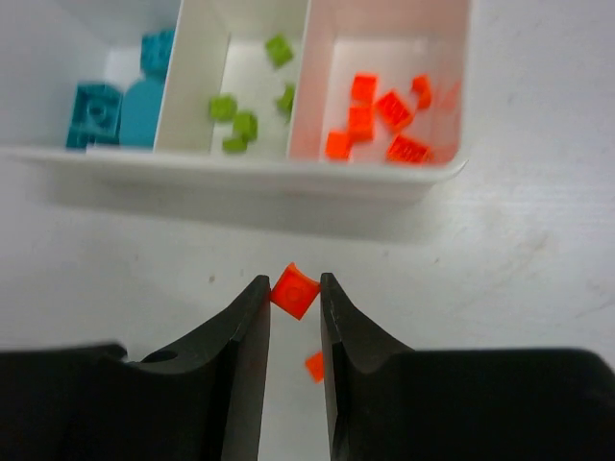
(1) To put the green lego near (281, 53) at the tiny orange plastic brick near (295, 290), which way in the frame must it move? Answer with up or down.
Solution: Down
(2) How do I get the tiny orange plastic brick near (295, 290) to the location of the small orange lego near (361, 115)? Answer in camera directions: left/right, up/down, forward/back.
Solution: Right by 3.9 cm / up by 9.8 cm / forward by 10.4 cm
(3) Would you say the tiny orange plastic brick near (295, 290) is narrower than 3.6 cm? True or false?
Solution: True
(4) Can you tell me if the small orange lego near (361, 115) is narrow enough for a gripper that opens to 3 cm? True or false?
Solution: True
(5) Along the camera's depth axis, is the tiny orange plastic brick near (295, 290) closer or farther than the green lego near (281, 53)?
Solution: Closer
